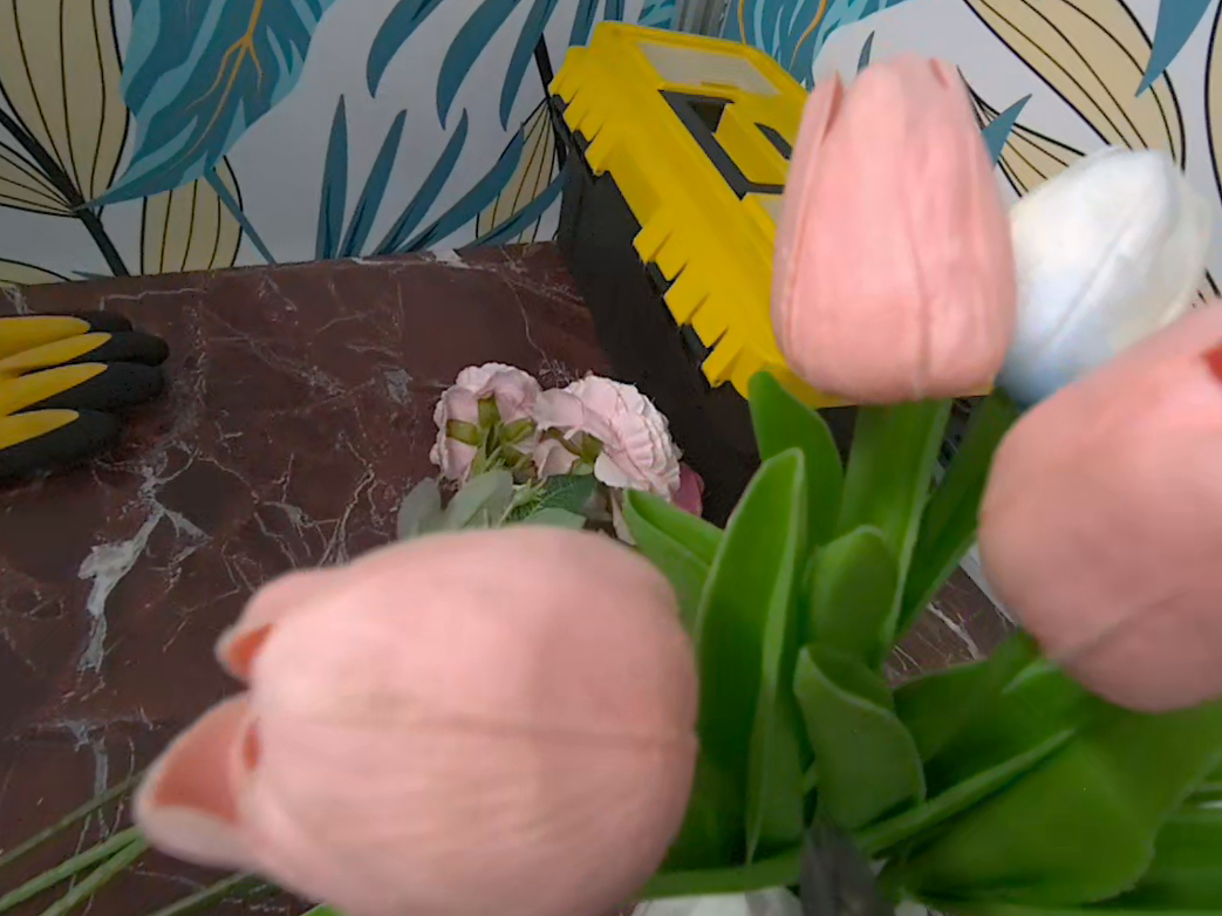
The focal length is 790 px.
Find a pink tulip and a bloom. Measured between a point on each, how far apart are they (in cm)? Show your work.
Pink tulip: pixel (889, 291), depth ~ 10.0 cm
Bloom: pixel (1108, 232), depth ~ 10.2 cm
Offset across the image ~ 2.9 cm
Depth offset = 10.2 - 10.0 = 0.2 cm
Straight-line distance = sqrt(offset across the image**2 + depth offset**2) = sqrt(2.9**2 + 0.2**2) = 2.9 cm
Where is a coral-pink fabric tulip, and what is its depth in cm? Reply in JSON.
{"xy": [1202, 500], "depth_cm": 6.4}
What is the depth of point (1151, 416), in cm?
6.7
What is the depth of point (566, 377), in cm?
56.8
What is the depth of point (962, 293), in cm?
10.0
